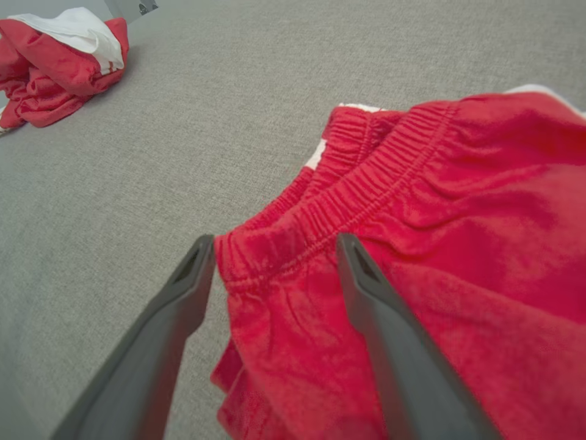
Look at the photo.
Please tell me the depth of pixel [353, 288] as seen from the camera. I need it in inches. 3.5
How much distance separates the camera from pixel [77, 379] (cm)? 14.0
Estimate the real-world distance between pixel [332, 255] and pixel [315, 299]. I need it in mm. 19
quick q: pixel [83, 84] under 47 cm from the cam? Yes.
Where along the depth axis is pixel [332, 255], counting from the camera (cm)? 12.5
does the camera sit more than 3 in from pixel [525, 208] Yes.
